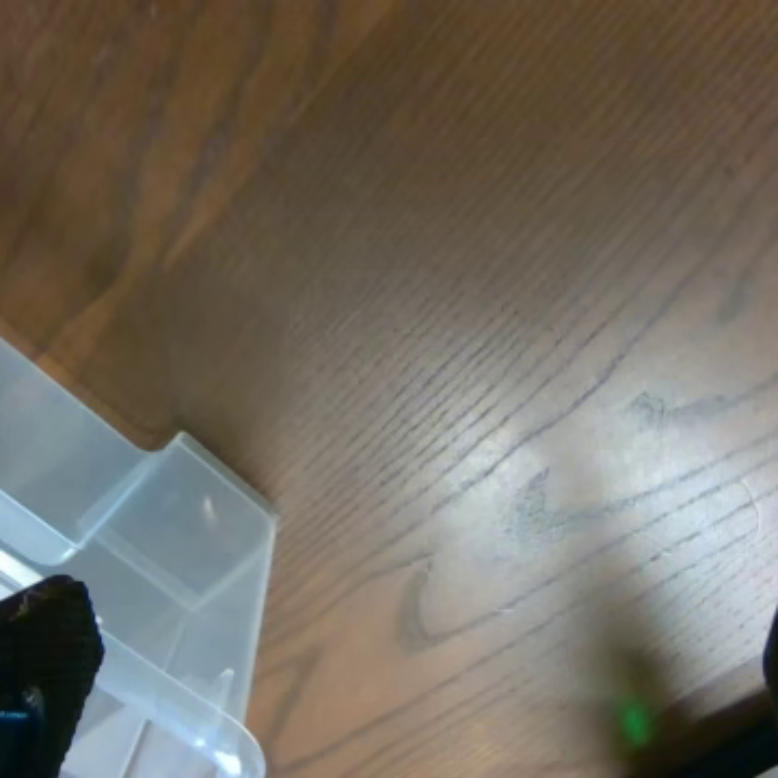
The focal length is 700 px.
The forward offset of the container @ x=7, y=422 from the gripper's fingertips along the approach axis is 8.2 in.
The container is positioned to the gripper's left.
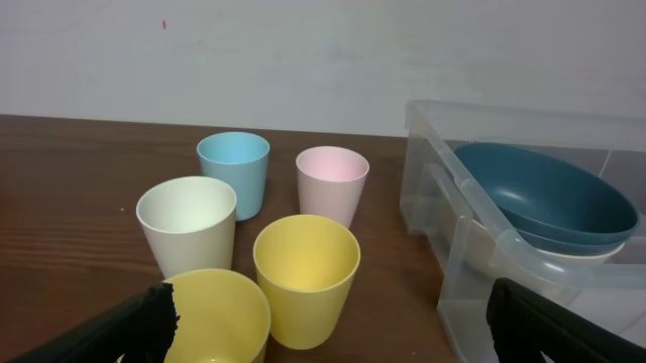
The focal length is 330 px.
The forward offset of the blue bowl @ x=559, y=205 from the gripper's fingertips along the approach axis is 9.5 in.
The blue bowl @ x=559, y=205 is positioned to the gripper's right.
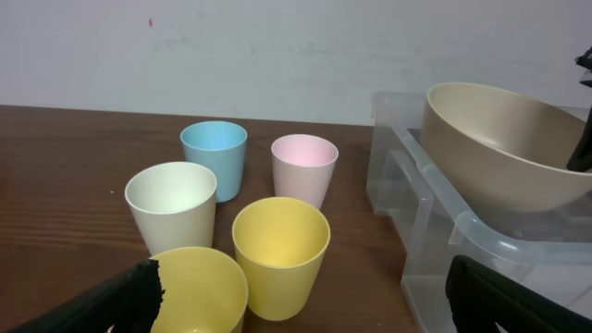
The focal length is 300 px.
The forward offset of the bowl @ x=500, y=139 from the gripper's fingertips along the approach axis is 10.3 in.
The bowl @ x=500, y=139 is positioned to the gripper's right.
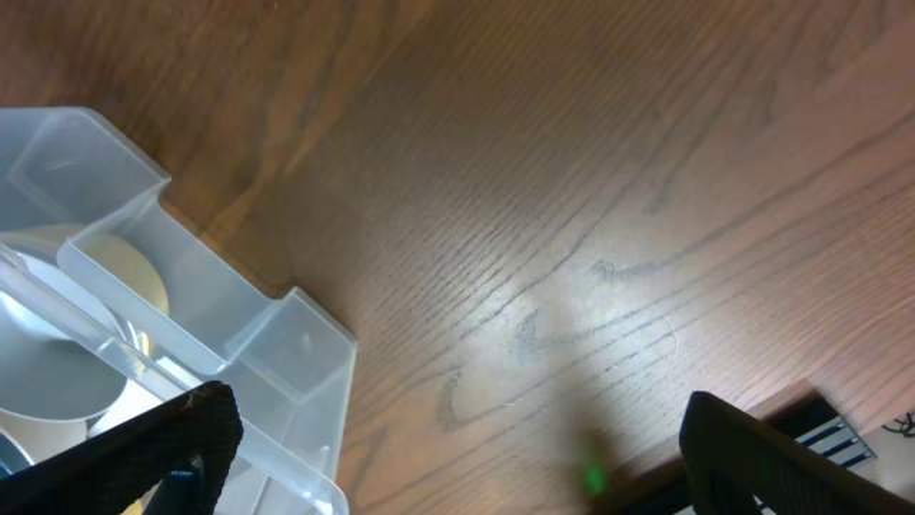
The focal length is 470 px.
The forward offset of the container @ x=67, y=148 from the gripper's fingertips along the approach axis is 8.2 in.
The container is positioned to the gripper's left.
